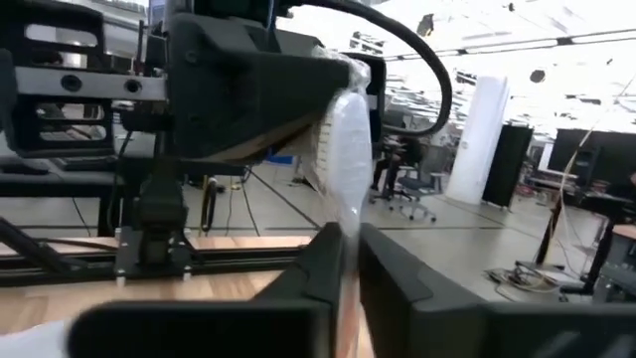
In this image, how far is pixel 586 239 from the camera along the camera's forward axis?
3792 millimetres

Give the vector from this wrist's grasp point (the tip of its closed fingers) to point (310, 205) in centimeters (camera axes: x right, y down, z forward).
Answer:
(-10.9, 31.9, 423.1)

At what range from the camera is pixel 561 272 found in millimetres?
3113

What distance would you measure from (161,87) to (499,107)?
6.126 metres

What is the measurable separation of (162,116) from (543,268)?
12.671ft

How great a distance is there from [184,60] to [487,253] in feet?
13.808

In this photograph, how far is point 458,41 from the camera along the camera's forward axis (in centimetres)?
480.3

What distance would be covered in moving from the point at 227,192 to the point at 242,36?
13.592ft

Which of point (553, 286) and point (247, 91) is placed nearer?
point (247, 91)

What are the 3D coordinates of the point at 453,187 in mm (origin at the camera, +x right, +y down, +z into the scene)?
(2505, 134, 5939)

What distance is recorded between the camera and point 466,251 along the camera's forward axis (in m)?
3.670

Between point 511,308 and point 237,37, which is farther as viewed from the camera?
point 237,37

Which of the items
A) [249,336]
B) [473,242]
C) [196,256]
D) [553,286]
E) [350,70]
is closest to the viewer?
[249,336]

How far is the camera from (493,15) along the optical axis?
4.432m

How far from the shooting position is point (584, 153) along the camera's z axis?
2789mm

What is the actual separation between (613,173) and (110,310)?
11.749 feet

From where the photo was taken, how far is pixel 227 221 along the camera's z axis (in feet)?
10.552

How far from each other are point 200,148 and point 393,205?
16.604ft

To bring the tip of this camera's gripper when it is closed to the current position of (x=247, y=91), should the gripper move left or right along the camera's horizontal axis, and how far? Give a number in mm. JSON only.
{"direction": "left", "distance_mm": 37}

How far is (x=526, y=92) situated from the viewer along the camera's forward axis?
4.816 meters

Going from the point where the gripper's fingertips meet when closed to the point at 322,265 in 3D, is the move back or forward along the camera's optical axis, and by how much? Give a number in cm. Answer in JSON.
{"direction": "back", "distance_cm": 3.6}

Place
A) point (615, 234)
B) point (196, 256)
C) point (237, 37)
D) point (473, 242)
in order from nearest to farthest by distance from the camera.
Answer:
1. point (237, 37)
2. point (196, 256)
3. point (615, 234)
4. point (473, 242)

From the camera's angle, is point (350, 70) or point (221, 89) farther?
point (221, 89)

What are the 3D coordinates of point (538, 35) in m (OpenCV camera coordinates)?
(2.946, -1.936, 4.274)

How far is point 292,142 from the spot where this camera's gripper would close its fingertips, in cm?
4.8

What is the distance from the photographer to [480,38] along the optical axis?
4.649 metres

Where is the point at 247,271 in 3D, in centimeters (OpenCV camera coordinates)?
(-14.6, 19.2, 67.3)
